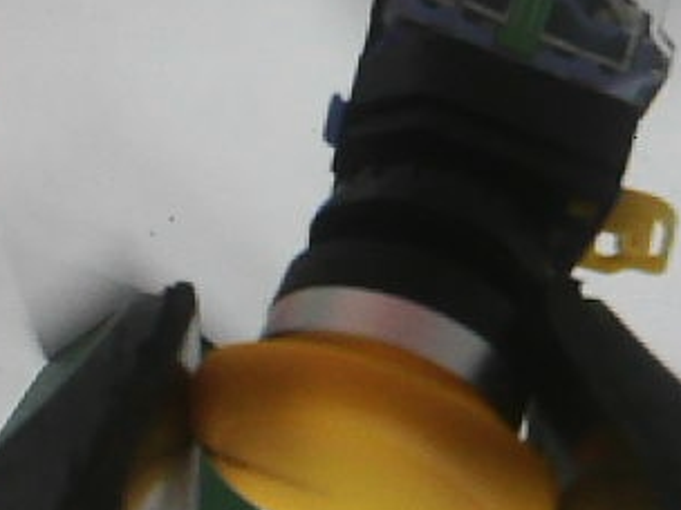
Does the gap between the lens and the spot at pixel (25,21) exceed 0.11 m?
yes
Tell me how far into the scene the spot at pixel (227,372) sits, measured from the camera. Answer in m.
approximately 0.109 m
I'd like the distance from the camera to the spot at pixel (276,441). Answer in m.
approximately 0.107 m
distance from camera to the spot at pixel (482,376) (m)?
approximately 0.107 m
